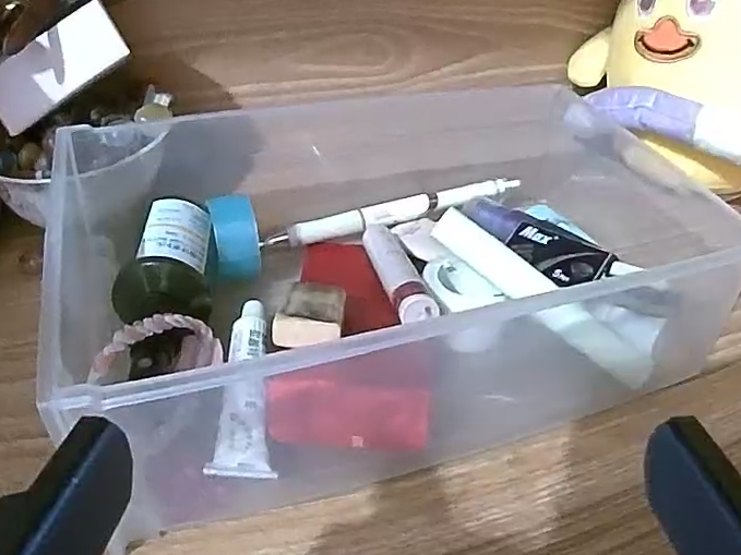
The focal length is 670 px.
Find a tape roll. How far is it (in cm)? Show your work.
Pixel: (235, 220)
Edges: (229, 196), (240, 279)
Size in pixels = √((240 − 229)² + (279 − 196)²) = 84 px
Real size ≈ 3.7 cm
Depth = focal length × real size / size in pixels = 670 × 3.7 / 84 = 29.5 cm
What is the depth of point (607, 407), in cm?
25.7
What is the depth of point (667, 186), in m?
0.284
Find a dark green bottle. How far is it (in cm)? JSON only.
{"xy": [168, 275], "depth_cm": 24.8}
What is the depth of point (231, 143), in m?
0.298
